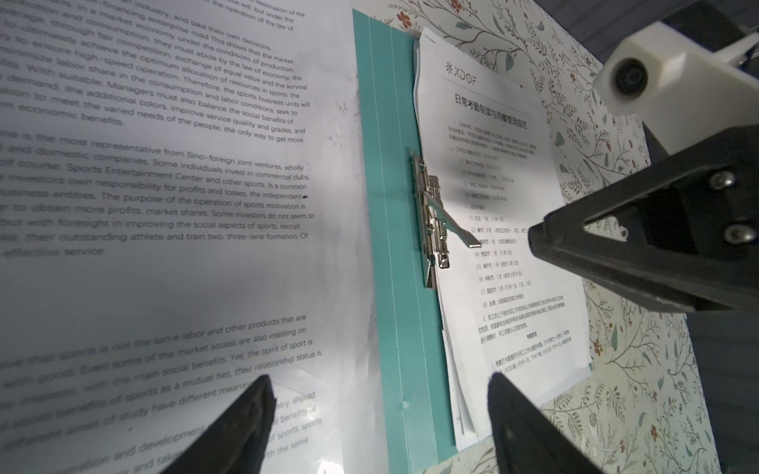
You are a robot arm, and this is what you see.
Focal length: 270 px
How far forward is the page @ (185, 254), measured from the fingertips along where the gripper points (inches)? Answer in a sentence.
Projected onto the approach axis, the distance from the fingertips to the page @ (185, 254) comes to 2 in.
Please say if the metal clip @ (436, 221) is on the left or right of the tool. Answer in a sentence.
The metal clip @ (436, 221) is positioned to the gripper's right.
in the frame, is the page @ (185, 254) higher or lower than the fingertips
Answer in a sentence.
The page @ (185, 254) is higher in the frame.
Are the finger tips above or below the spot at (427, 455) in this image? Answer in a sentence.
In the image, the finger tips are above the spot at (427, 455).
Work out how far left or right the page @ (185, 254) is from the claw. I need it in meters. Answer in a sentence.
The off-center distance of the page @ (185, 254) from the gripper centerline is 0.09 m left.
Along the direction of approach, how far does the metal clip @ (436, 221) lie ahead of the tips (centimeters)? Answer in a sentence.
For the fingertips to be even with the metal clip @ (436, 221), the arm must advance 13 cm.
